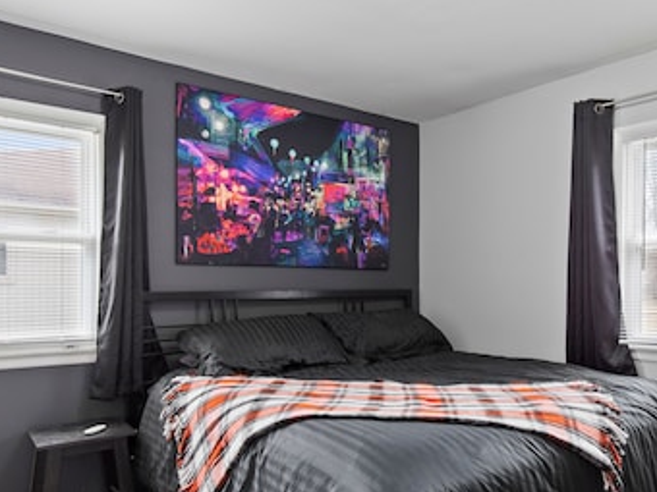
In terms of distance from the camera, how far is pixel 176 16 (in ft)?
9.33

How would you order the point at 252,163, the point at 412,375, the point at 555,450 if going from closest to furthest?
the point at 555,450, the point at 412,375, the point at 252,163

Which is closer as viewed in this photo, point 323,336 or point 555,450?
point 555,450

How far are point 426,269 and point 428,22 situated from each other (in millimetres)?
2000

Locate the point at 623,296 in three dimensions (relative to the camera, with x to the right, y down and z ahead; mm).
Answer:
(1599, 273, 3103)

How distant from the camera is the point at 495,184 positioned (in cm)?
385

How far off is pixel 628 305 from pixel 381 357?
1.41 metres

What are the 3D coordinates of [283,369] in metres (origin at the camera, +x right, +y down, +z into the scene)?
(-0.23, 0.65, 3.12)

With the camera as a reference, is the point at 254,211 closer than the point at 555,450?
No

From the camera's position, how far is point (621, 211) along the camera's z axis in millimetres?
3140

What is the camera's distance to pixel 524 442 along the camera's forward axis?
1.84 meters

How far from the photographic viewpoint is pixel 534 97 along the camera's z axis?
3.64 m

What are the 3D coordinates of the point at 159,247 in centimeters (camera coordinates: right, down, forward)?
(-90, 2, 334)

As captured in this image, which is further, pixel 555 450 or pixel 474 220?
pixel 474 220

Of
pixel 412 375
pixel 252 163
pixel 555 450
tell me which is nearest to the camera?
pixel 555 450

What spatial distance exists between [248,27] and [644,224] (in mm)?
2236

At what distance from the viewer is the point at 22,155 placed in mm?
3039

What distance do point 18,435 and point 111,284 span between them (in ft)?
2.67

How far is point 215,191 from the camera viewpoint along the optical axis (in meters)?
3.51

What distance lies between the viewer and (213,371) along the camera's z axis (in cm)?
294

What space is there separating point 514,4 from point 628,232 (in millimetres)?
1366

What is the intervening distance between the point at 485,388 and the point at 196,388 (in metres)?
1.25

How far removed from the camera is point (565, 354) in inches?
131
